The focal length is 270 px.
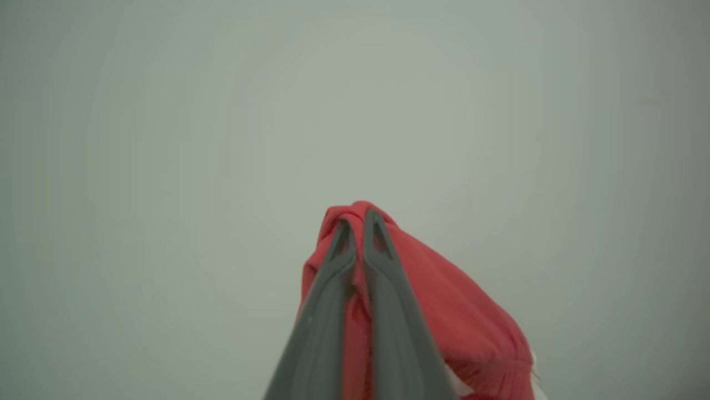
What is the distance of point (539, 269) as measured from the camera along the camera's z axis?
0.52m

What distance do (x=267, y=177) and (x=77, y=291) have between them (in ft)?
1.14

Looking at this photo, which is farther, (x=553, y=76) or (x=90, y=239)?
(x=553, y=76)

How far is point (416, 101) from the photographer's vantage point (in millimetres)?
456

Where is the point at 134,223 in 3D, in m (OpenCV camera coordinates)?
(-0.347, 0.018, 0.410)

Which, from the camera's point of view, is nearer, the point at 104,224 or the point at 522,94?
the point at 104,224

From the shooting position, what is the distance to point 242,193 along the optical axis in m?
0.43

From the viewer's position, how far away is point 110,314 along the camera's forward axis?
0.41 meters

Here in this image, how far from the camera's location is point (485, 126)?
47.7 centimetres

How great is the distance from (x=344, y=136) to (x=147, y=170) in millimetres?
315

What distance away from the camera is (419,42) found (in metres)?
0.45

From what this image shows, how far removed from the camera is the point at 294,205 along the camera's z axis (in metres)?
0.45

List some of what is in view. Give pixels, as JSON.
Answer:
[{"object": "red garment", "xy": [455, 310]}]

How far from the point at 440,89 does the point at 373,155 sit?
16.1 centimetres

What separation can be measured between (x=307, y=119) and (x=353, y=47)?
141mm

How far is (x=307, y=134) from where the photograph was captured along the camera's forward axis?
0.44 meters

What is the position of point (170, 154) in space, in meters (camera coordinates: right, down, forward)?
(-0.293, -0.092, 0.417)
